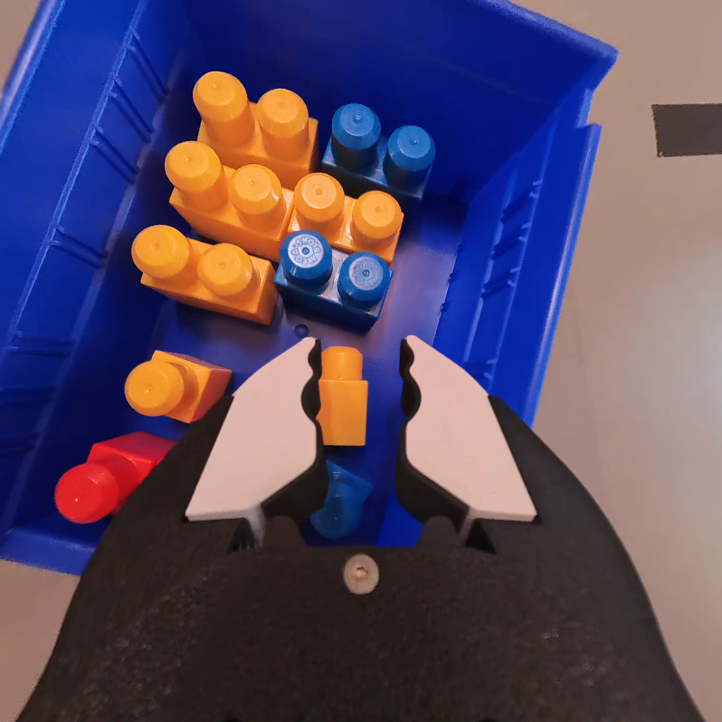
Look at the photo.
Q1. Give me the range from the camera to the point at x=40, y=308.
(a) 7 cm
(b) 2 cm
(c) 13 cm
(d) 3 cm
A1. c

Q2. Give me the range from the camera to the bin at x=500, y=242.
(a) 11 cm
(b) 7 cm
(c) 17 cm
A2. c

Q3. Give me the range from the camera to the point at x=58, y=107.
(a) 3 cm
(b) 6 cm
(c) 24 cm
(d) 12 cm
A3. d

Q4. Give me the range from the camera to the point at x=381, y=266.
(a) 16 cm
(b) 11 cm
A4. a

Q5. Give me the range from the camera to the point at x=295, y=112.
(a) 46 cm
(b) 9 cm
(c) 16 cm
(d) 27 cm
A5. c

